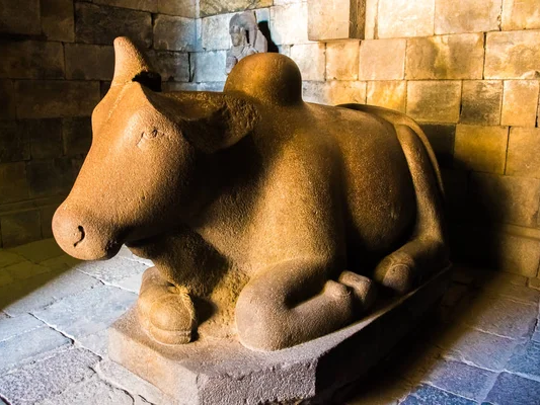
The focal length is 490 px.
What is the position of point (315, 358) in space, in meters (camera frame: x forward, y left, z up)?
(1.62, -0.15, -0.52)

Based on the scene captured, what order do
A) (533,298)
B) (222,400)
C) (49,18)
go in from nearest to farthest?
(222,400) → (533,298) → (49,18)

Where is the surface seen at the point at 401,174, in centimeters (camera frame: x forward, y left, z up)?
(226, -61, 13)

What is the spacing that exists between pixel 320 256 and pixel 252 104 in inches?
24.2

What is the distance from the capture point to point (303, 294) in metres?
1.72

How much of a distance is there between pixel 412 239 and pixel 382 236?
0.30 m

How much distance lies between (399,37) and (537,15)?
931 millimetres

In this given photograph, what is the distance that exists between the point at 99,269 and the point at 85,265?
18cm

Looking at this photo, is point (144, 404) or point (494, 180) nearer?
point (144, 404)

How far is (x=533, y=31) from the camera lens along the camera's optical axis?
3121 millimetres

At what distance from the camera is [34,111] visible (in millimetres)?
4048

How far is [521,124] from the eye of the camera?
325 cm

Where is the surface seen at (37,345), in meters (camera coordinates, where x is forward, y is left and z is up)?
(2.35, 1.13, -0.70)

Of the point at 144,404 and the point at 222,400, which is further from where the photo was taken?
the point at 144,404

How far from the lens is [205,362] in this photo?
1.59 metres

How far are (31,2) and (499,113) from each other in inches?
144

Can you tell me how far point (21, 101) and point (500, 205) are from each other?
3764mm

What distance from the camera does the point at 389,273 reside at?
210cm

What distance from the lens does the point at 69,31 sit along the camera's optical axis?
13.8ft

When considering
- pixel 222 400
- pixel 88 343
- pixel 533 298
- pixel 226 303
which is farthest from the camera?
pixel 533 298

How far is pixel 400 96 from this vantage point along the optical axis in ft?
12.3

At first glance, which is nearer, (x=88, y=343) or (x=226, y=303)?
(x=226, y=303)

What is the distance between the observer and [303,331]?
167 centimetres
